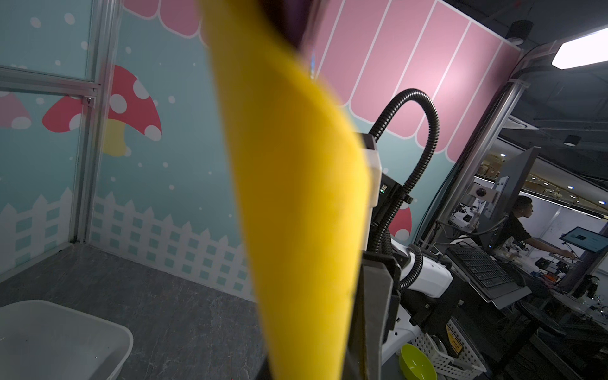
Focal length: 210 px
Q: distance between the spot at pixel (151,219) and the spot at pixel (508,283) (centimetres)? Format: JSON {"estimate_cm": 114.5}
Camera-to-spot at pixel (151,219) range (centimetres)? Format: JSON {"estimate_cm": 66.8}
distance the spot at pixel (124,226) and the spot at pixel (227,213)
Answer in centimetres. Format: JSON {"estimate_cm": 33.6}
How much distance lies between the spot at pixel (138,117) and the spot at pixel (191,91), point to point (centimetres)? Format: JSON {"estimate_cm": 16.9}
